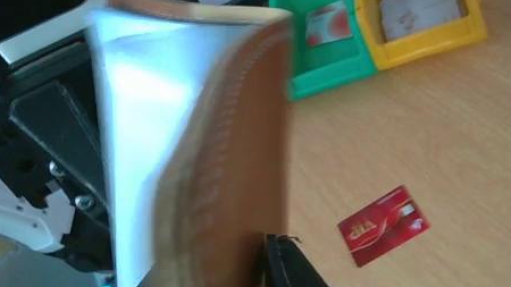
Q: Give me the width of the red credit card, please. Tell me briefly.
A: Just about 51 mm.
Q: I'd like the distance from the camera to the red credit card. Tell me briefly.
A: About 463 mm from the camera.
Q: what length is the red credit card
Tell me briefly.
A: It's about 83 mm long.
